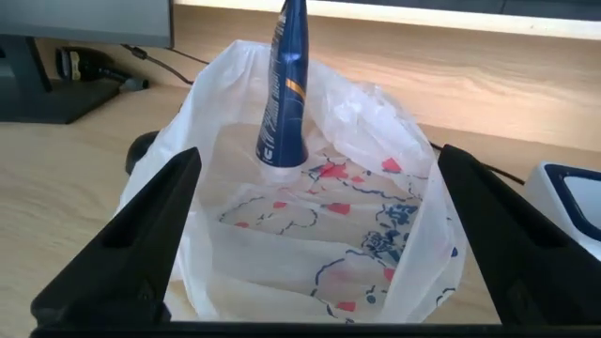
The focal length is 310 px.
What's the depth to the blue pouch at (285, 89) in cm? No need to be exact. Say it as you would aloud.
Twenty-seven centimetres
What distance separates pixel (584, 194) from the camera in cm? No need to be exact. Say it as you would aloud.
Twenty-four centimetres
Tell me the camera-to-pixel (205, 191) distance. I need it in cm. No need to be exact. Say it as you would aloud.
Thirty centimetres
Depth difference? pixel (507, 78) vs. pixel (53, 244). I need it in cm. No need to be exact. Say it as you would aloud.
Twenty-one centimetres
